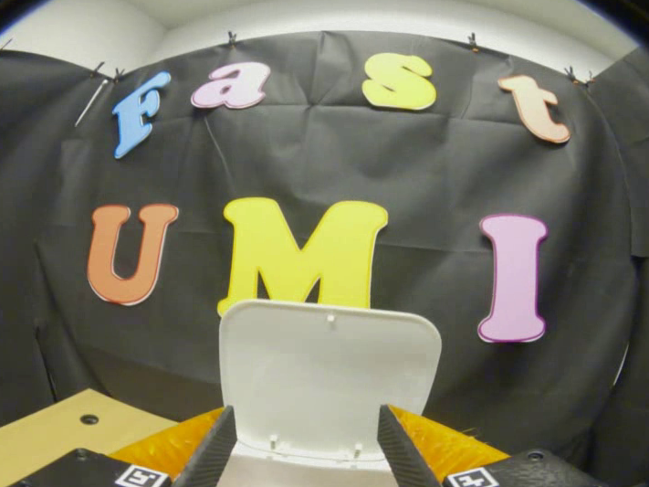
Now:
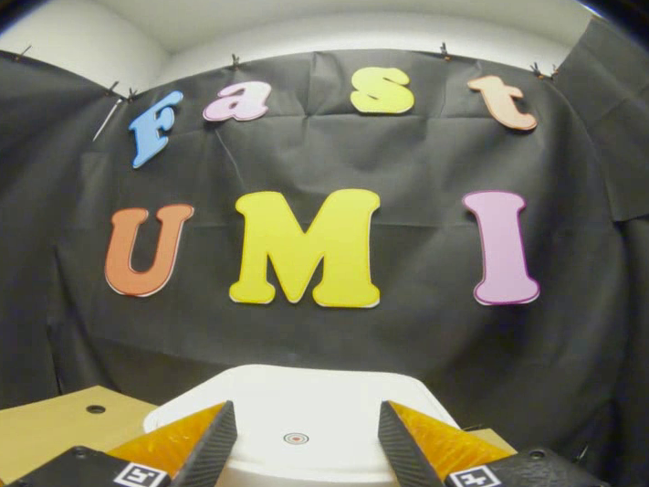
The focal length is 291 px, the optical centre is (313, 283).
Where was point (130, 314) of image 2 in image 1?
[115, 322]
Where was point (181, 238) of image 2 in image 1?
[165, 244]
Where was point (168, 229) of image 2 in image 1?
[151, 232]
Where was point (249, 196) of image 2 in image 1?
[240, 202]
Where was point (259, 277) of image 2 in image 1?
[249, 295]
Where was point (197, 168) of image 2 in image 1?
[183, 163]
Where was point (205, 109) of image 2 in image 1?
[194, 93]
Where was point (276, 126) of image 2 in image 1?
[273, 117]
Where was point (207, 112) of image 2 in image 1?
[196, 97]
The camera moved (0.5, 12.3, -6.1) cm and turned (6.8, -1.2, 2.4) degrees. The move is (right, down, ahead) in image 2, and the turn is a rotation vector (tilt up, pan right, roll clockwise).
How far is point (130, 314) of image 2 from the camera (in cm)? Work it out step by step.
Match in image 1: (115, 322)
Lens distortion: too large to triangulate
Depth by eye ≈ 70.5 cm
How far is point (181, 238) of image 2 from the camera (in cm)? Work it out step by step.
Match in image 1: (165, 244)
Lens distortion: too large to triangulate
Depth by eye ≈ 71.9 cm
